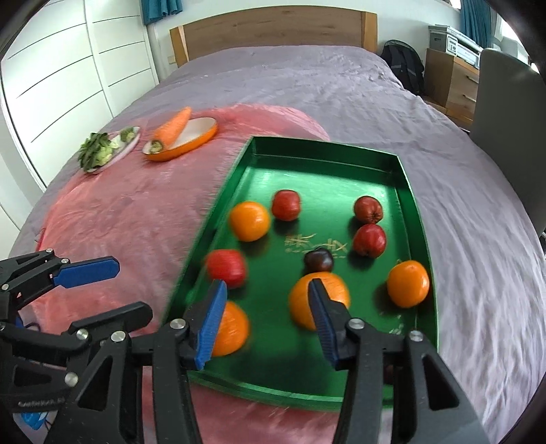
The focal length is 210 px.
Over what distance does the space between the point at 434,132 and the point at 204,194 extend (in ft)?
1.738

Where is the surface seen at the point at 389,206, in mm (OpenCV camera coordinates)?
(151, -28, 226)

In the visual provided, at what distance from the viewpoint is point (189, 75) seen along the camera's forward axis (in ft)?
3.059

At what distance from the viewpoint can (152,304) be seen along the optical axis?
0.168m

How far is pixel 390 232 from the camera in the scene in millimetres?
203

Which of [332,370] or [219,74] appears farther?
[219,74]

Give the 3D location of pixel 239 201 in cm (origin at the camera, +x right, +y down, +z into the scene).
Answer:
(-3.2, -3.3, 24.7)

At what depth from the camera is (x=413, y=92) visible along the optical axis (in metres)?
0.925

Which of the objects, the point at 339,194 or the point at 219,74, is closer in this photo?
the point at 339,194

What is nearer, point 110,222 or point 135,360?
point 135,360

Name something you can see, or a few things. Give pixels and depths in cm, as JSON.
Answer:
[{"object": "orange dish", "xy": [191, 142], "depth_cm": 34.1}, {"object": "red apple", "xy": [226, 268], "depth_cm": 16.5}, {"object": "green tray", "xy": [328, 145], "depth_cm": 26.7}]

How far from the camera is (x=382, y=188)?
246mm

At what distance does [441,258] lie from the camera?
170 millimetres

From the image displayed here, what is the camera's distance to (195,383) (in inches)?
4.87

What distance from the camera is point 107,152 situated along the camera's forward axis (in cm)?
41.6

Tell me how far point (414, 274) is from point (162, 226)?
258 mm

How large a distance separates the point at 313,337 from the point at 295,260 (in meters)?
0.074

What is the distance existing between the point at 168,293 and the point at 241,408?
0.121 meters
